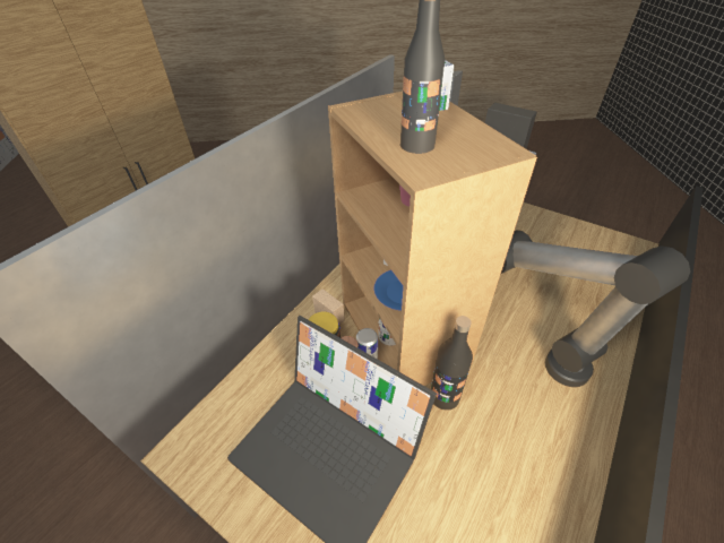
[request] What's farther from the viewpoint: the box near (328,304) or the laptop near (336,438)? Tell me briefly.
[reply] The box.
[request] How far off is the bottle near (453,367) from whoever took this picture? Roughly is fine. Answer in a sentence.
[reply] That's 0.87 m.
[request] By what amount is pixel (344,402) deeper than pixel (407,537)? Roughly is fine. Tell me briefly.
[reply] 0.15 m behind.
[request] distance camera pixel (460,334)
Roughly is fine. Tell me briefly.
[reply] 0.82 m or so.
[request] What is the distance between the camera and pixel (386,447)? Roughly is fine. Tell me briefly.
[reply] 0.92 m or so.
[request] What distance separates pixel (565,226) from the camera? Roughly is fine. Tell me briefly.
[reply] Somewhere near 1.50 m.
